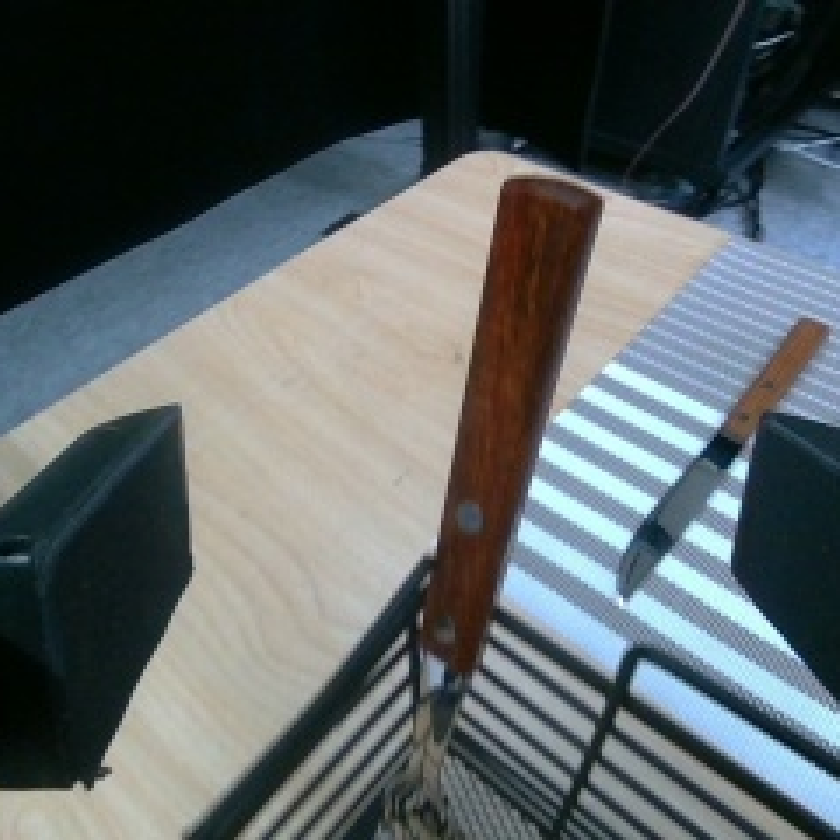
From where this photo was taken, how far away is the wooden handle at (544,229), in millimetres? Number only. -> 117
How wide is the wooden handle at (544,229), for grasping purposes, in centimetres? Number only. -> 1.4
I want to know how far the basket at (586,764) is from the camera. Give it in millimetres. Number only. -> 171
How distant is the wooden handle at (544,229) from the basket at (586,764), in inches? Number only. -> 4.8
